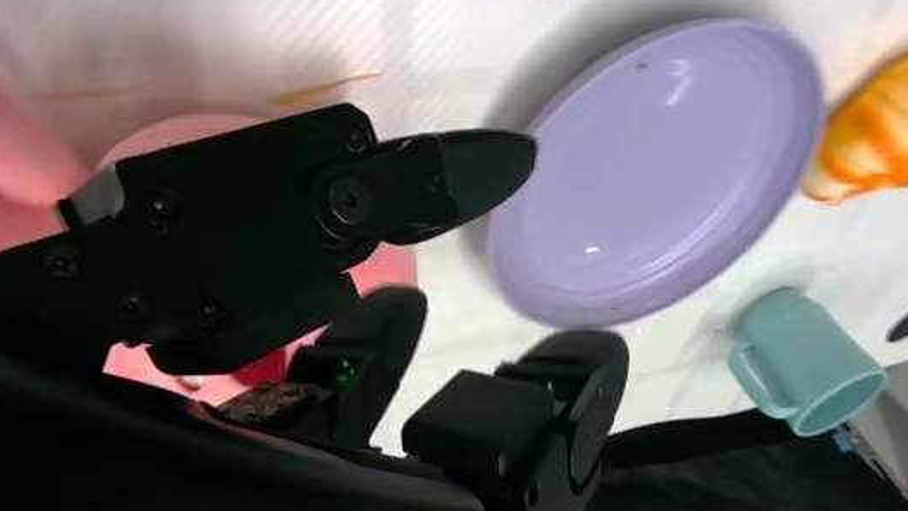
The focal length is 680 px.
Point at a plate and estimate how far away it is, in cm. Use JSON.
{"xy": [678, 147], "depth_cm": 36.5}
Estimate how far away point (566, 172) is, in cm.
34.5
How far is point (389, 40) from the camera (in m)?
0.265
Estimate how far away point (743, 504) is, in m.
0.993
